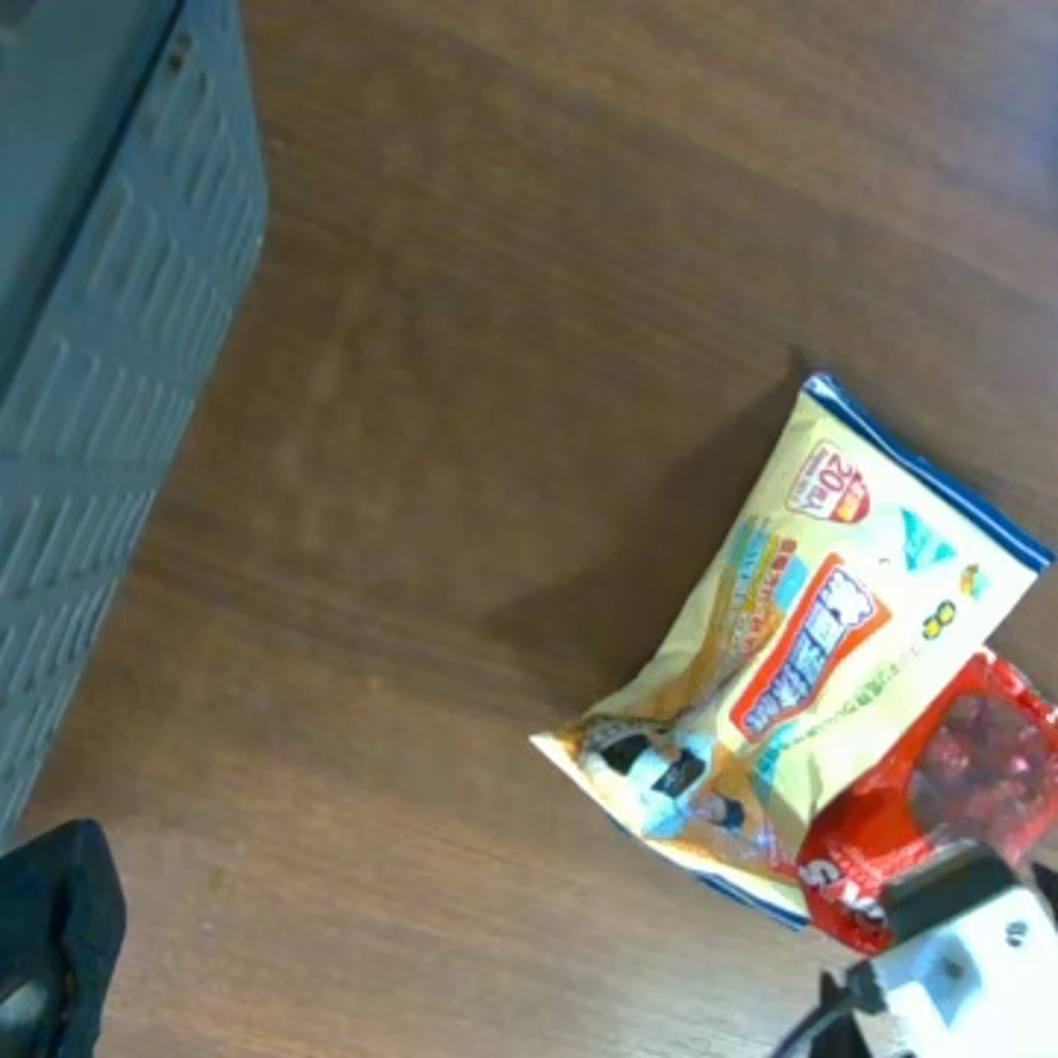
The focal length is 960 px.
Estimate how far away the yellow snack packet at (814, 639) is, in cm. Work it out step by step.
Actual span ≈ 20.5 cm
Endpoints: (655, 847), (941, 474)
Apparent span = sqrt((941 - 655)^2 + (847 - 474)^2) = 470 px
Distance from the camera = focal length * actual span / apparent span = 960 * 20.5 / 470 = 41.9 cm
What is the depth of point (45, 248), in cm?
14.2
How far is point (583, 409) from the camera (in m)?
0.433
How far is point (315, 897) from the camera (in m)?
0.417
